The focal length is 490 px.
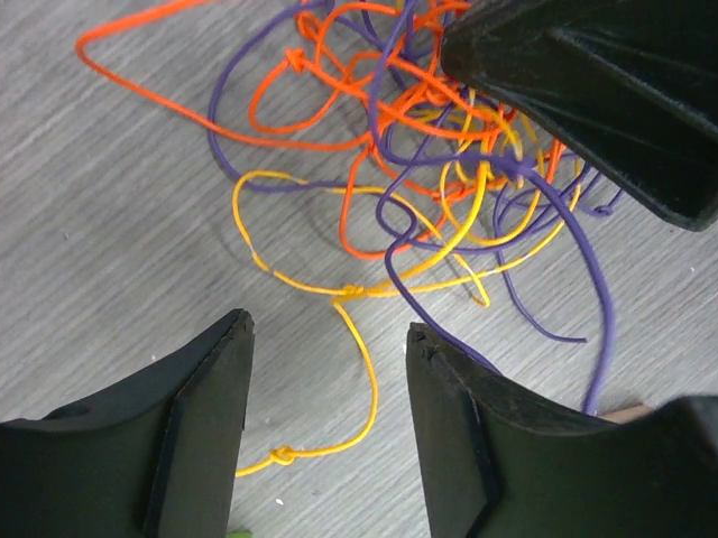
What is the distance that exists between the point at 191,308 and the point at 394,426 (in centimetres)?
9.5

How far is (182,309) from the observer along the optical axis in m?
0.171

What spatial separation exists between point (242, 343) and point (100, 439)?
0.079 meters

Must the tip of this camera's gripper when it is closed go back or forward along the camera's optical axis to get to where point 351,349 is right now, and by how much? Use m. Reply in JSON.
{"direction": "forward", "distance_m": 0.040}

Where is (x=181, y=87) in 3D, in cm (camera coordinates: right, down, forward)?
(-5.9, -6.0, 15.7)

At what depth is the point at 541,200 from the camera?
196mm

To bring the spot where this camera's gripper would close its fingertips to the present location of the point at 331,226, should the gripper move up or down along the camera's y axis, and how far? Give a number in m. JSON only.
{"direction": "up", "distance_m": 0.034}

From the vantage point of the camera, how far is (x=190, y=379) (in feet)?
0.297

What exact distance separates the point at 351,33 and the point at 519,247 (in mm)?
104

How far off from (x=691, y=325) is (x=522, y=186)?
111 millimetres

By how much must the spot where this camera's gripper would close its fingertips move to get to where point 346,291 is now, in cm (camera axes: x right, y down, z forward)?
(0.5, -1.0, 3.3)

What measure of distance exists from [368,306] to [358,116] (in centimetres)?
7.1

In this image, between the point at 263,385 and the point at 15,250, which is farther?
the point at 263,385

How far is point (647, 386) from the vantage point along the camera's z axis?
227 millimetres

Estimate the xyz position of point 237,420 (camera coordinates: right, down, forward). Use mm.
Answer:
(-32, 40, 125)

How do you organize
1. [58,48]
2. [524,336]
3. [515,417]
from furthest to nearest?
[524,336] > [58,48] > [515,417]

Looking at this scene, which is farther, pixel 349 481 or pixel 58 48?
pixel 349 481

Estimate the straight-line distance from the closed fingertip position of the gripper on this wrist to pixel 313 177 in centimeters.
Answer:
5.7

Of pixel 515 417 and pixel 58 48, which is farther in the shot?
pixel 58 48

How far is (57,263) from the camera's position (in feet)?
0.520

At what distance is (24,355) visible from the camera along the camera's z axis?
161 millimetres

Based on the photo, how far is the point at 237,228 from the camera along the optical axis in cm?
17.0

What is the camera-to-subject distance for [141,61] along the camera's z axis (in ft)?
0.502

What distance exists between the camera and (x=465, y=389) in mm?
88

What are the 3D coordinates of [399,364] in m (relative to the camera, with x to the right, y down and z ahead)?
(0.016, 0.038, 0.196)

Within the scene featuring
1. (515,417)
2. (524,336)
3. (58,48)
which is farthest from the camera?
(524,336)

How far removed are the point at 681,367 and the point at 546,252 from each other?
0.094m
